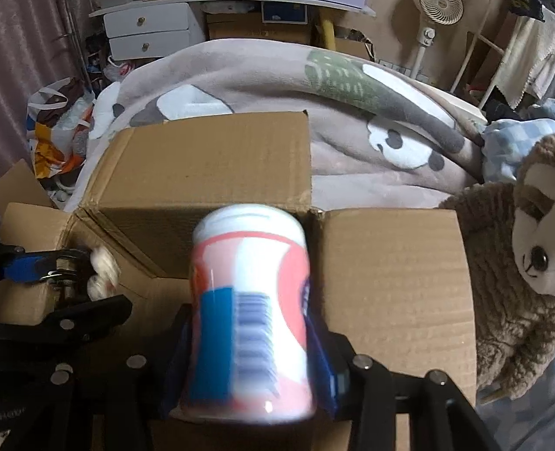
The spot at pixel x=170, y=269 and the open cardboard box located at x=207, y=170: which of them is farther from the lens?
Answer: The spot at pixel x=170, y=269.
